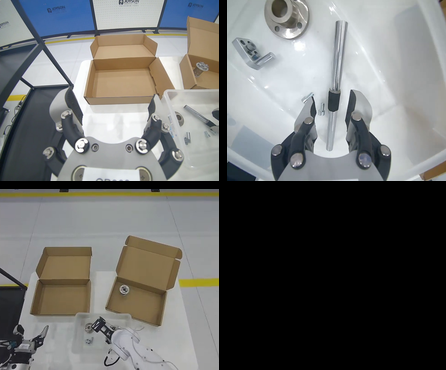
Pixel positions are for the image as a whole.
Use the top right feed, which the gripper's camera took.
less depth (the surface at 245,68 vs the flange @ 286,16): the flange @ 286,16
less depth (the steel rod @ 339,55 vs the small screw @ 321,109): the steel rod
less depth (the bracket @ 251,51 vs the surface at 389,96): the bracket @ 251,51
